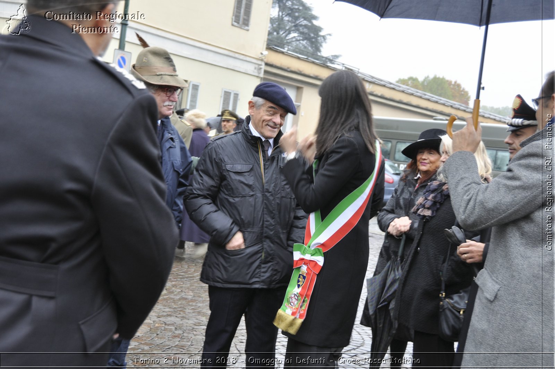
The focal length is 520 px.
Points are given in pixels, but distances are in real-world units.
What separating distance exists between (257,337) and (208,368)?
36 cm

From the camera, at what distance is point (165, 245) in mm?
1565

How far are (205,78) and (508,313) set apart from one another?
1683 centimetres

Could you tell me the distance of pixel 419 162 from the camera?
4145 millimetres

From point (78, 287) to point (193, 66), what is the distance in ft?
55.1

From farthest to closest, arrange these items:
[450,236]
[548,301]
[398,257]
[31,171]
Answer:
[398,257]
[450,236]
[548,301]
[31,171]

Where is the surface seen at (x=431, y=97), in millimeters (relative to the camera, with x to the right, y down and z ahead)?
(9497, -5363, 31844)

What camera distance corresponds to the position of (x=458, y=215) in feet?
7.71

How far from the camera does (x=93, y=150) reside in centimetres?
138

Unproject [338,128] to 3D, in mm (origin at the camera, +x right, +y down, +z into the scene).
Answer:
(331, -304, 2811)

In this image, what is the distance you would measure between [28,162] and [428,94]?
33283 mm

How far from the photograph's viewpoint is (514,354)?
2170 mm

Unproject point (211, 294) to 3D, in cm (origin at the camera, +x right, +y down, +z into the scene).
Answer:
(-42, 69, 326)

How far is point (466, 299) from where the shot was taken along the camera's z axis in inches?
122

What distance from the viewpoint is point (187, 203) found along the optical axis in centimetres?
331

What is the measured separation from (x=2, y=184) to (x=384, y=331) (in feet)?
10.0

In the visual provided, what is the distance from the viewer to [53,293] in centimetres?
138

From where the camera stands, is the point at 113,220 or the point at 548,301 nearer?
the point at 113,220

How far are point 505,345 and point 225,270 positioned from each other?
1618mm

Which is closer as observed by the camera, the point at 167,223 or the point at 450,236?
the point at 167,223

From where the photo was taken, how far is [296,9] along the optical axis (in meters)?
27.7

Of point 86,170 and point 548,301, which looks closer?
point 86,170

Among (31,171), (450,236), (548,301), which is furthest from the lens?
(450,236)
